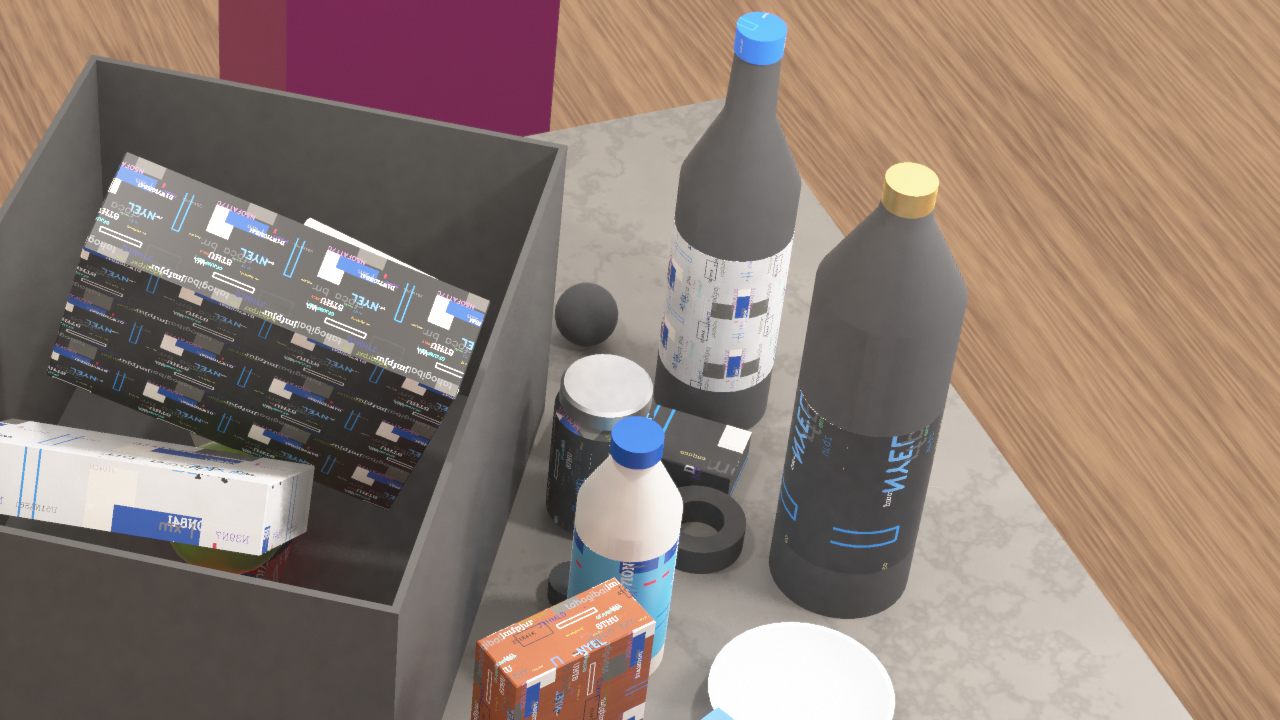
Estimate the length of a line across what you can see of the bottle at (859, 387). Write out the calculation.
Real span ≈ 8.6 cm
Opposite edges: (799, 375), (945, 404)
Span in pixels = sqrt((945 - 799)^2 + (404 - 375)^2) = 149 px
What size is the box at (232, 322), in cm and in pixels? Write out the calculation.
Real span ≈ 20.7 cm
Opposite edges: (79, 260), (447, 410)
Span in pixels = sqrt((447 - 79)^2 + (410 - 260)^2) = 397 px
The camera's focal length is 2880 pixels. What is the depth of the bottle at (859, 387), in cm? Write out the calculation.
Depth = focal length * real span / span in pixels = 2880 * 8.6 / 149 = 166.2 cm
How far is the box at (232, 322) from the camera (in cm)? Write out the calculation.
Depth = focal length * real span / span in pixels = 2880 * 20.7 / 397 = 150.2 cm
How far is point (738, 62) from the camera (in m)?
1.721
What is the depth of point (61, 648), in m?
1.517
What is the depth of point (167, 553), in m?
1.762
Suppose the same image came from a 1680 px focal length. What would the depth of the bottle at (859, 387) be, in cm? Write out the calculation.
Depth = focal length * real span / span in pixels = 1680 * 8.6 / 149 = 97.0 cm
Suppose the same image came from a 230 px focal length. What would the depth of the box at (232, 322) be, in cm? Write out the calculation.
Depth = focal length * real span / span in pixels = 230 * 20.7 / 397 = 12.0 cm
